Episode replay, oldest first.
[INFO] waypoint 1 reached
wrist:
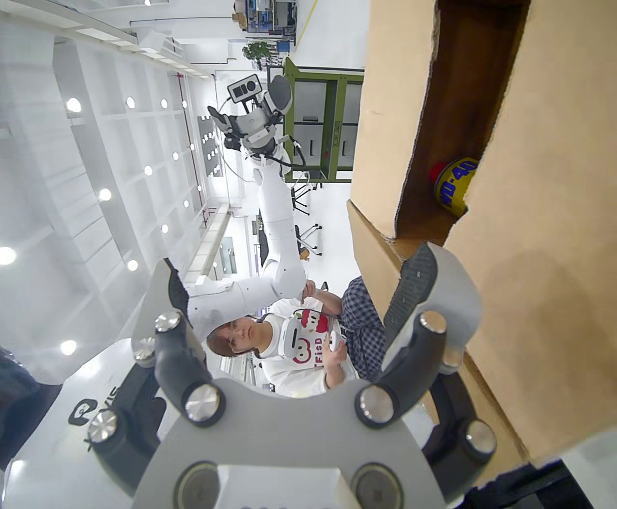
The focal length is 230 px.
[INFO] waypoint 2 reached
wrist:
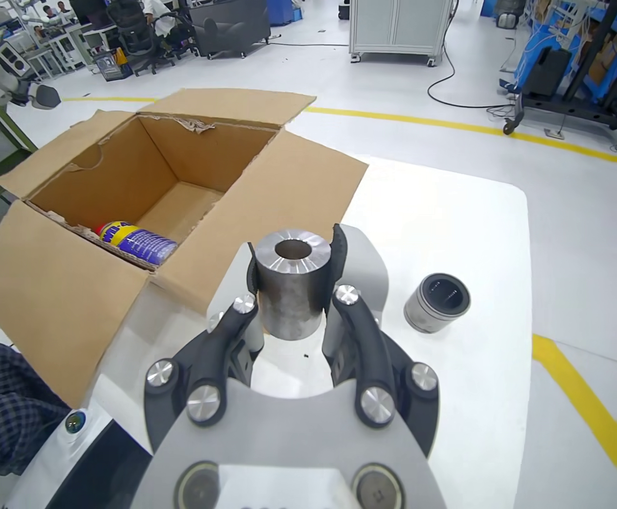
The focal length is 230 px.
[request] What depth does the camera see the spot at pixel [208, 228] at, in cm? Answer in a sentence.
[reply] The depth is 22 centimetres.
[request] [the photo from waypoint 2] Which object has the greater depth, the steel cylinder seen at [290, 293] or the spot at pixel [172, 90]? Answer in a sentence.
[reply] That would be the spot at pixel [172, 90].
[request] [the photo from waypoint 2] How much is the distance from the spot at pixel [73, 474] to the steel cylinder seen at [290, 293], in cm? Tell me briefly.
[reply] ~71 centimetres
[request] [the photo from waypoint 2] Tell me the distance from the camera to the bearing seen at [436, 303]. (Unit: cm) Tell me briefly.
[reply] Roughly 24 centimetres.
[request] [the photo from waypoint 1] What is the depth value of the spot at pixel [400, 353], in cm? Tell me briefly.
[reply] 7 centimetres or so.
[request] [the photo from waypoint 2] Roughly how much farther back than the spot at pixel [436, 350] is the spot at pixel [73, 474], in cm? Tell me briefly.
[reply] by 14 centimetres
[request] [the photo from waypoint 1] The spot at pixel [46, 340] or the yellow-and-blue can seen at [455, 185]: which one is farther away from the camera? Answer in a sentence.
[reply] It would be the spot at pixel [46, 340].
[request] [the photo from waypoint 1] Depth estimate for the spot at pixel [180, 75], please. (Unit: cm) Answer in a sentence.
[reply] The depth is 576 centimetres.
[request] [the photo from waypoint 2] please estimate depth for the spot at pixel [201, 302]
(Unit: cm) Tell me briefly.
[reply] Roughly 19 centimetres from the viewpoint.
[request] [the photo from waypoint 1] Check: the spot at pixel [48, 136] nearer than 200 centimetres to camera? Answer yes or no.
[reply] no
